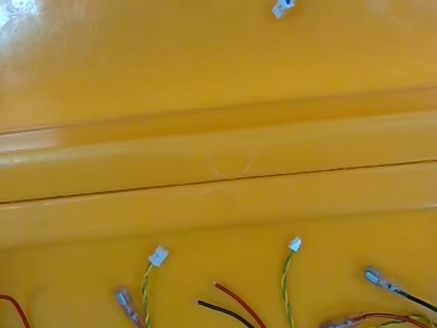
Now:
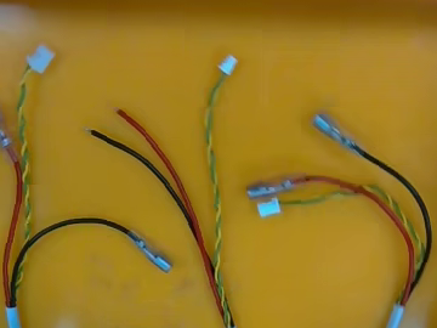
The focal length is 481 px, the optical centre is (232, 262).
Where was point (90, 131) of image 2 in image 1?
[196, 301]
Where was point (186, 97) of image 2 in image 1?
[266, 270]
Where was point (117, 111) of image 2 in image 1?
[215, 284]
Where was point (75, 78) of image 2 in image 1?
[183, 266]
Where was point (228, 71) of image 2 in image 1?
[296, 248]
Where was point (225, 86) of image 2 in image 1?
[294, 259]
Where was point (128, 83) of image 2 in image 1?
[222, 265]
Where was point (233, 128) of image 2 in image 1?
[303, 287]
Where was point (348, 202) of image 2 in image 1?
out of view
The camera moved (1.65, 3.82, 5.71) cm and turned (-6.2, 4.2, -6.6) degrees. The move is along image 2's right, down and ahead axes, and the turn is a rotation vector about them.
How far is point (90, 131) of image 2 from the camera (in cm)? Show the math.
In image 1: (196, 301)
Lens distortion: small
Corrected for the turn = (196, 301) rotated by (6.2, -4.2, 6.6) degrees = (159, 243)
Shift in y = 243 - 131 = 112 px
Pixels from centre = 243 - 262 = -19 px
Depth = (focal length * move down - pixels from centre * move ahead) / shift = (481 * 3.82 - (-19) * 5.71) / 112 = (1837.42 - (-108.49)) / 112 = 1945.91 / 112 = 17.4 cm
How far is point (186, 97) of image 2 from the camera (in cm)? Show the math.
In image 1: (266, 270)
Lens distortion: small
Corrected for the turn = (266, 270) rotated by (6.2, -4.2, 6.6) degrees = (233, 220)
Shift in y = 220 - 97 = 123 px
Pixels from centre = 220 - 262 = -42 px
Depth = (focal length * move down - pixels from centre * move ahead) / shift = (481 * 3.82 - (-42) * 5.71) / 123 = (1837.42 - (-239.82)) / 123 = 2077.24 / 123 = 16.9 cm
